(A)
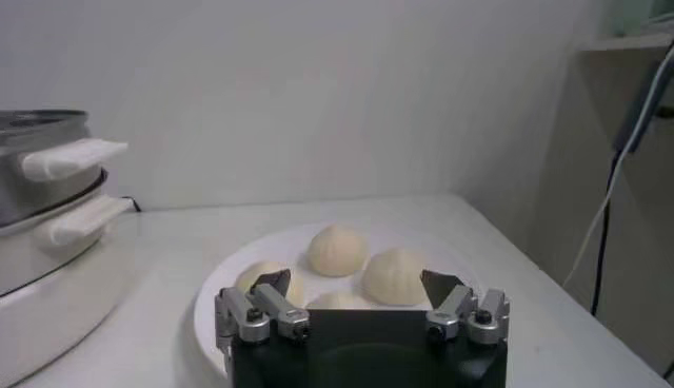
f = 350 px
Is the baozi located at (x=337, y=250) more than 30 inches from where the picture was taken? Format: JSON {"answer": false}
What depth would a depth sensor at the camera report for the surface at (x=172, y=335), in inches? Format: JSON {"answer_in": 14.3}
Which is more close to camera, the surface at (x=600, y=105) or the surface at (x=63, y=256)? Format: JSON {"answer": "surface at (x=63, y=256)"}
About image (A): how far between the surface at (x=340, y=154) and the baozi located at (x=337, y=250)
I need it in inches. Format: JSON {"answer_in": 10.4}
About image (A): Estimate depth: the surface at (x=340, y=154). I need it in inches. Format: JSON {"answer_in": 25.8}
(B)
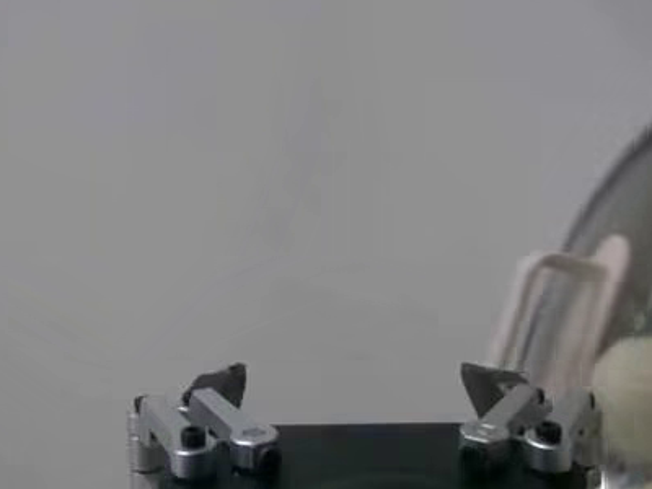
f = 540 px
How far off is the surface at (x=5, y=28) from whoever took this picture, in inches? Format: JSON {"answer_in": 24.7}
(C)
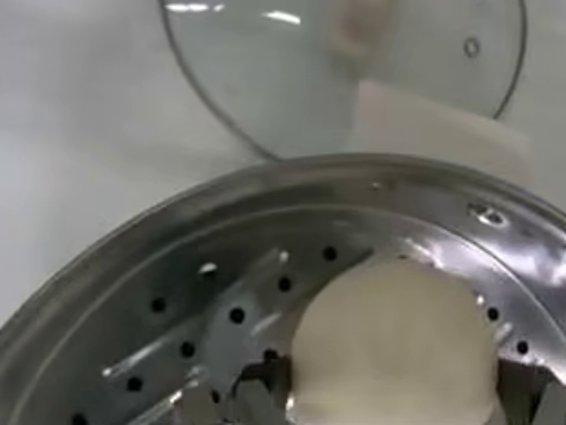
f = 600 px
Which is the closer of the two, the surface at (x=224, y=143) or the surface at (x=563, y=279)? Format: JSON {"answer": "surface at (x=563, y=279)"}
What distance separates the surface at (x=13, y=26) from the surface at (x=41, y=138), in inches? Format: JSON {"answer_in": 3.0}
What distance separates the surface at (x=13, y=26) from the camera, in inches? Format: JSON {"answer_in": 16.6}
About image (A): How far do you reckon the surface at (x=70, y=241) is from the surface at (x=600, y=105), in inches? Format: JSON {"answer_in": 32.6}
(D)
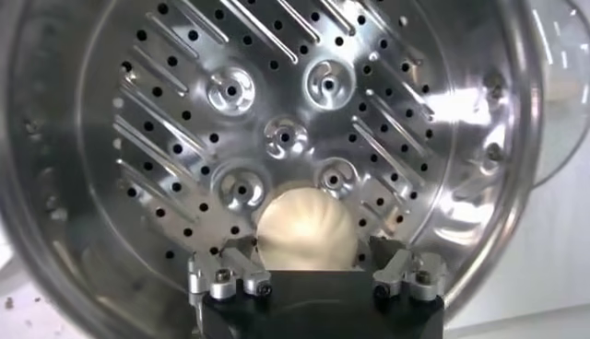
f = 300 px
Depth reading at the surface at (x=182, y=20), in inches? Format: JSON {"answer_in": 8.1}
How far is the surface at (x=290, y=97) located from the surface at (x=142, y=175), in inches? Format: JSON {"answer_in": 4.8}
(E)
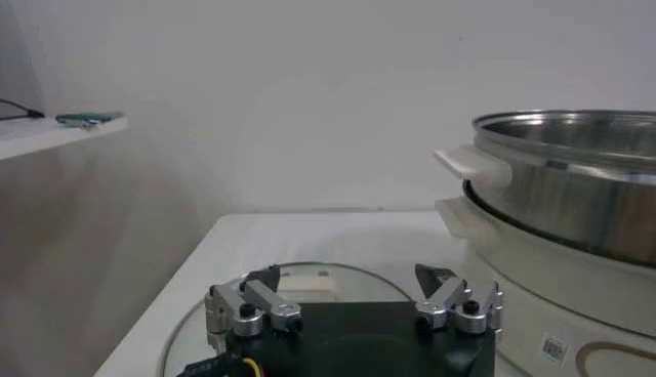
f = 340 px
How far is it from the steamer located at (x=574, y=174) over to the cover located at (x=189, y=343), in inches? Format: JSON {"answer_in": 15.6}
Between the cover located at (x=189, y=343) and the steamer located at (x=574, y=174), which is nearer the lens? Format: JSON {"answer": "steamer"}
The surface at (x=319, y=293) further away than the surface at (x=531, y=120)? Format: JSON {"answer": false}
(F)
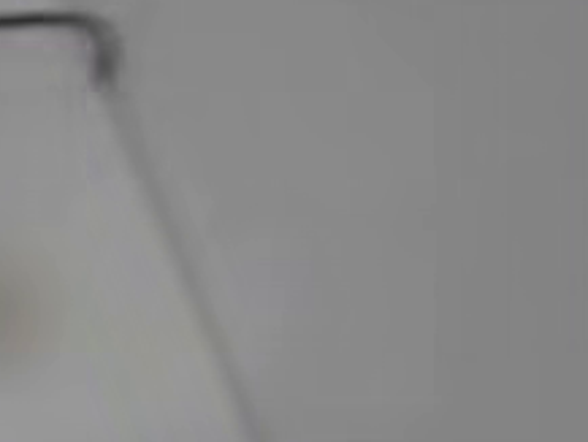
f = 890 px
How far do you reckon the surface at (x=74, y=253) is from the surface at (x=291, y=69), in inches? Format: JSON {"answer_in": 7.9}
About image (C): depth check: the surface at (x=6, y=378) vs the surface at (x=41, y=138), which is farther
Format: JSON {"answer": "surface at (x=41, y=138)"}
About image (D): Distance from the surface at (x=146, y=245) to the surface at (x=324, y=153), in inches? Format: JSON {"answer_in": 6.4}
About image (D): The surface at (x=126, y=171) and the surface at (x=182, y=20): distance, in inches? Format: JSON {"answer_in": 4.4}
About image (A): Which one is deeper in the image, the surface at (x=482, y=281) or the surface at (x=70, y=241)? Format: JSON {"answer": "surface at (x=482, y=281)"}
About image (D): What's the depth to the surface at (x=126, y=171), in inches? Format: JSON {"answer_in": 8.4}
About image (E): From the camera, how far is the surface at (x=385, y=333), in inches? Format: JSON {"answer_in": 5.9}
